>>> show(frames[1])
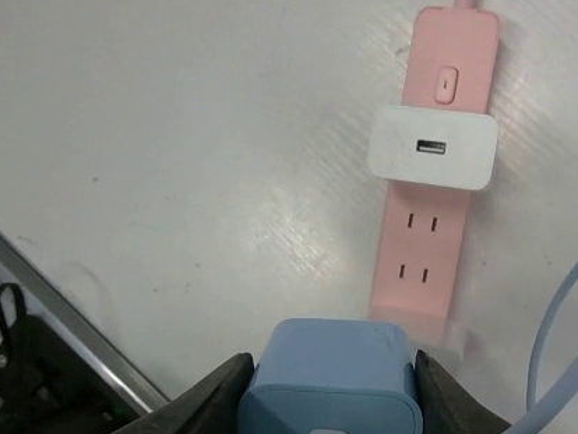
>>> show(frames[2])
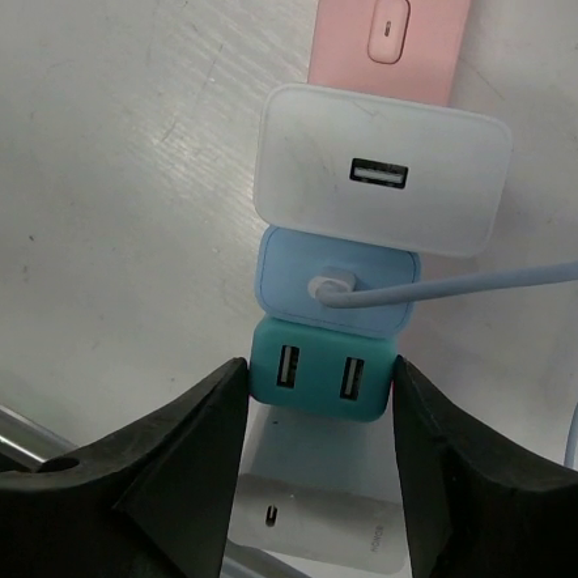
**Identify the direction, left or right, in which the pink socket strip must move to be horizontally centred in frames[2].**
left

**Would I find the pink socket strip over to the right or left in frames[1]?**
right

